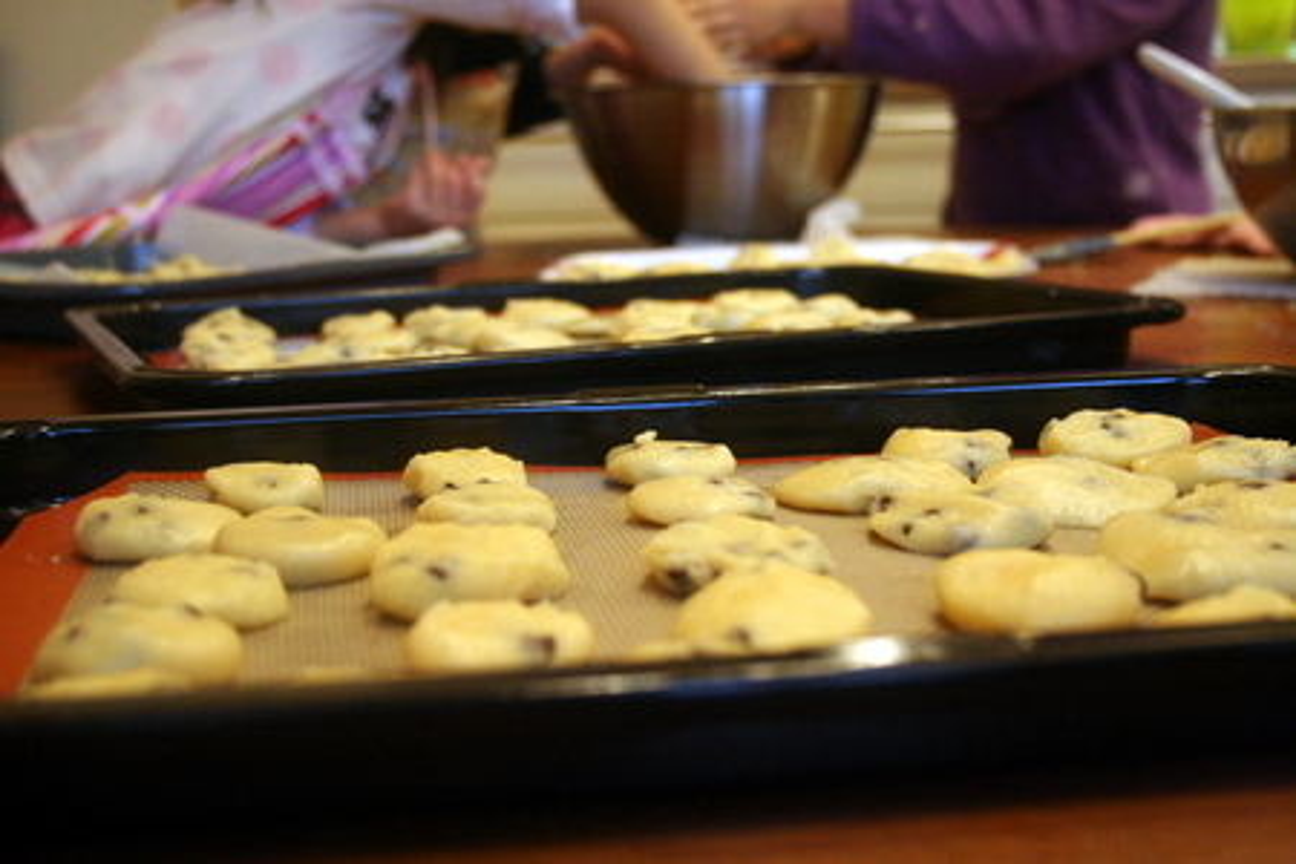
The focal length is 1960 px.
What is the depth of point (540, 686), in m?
0.48
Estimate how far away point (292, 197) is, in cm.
149.8
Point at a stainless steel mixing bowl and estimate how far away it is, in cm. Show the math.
Location: (724, 151)
Edges: (586, 159), (865, 142)
Span in the image = sqrt((865 - 586)^2 + (159 - 142)^2) = 280 px
True span: about 19.3 cm
Depth = focal length * true span / span in the image = 1960 * 19.3 / 280 = 135.1 cm
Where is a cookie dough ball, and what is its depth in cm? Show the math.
Location: (142, 643)
Edges: (38, 649), (240, 643)
Span in the image = sqrt((240 - 38)^2 + (649 - 643)^2) = 202 px
True span: about 5.7 cm
Depth = focal length * true span / span in the image = 1960 * 5.7 / 202 = 55.3 cm
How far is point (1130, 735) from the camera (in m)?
0.51
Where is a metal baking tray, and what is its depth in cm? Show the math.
Location: (649, 364)
Edges: (96, 355), (1176, 312)
Span in the image = sqrt((1176 - 96)^2 + (355 - 312)^2) = 1081 px
True span: about 44.0 cm
Depth = focal length * true span / span in the image = 1960 * 44.0 / 1081 = 79.8 cm
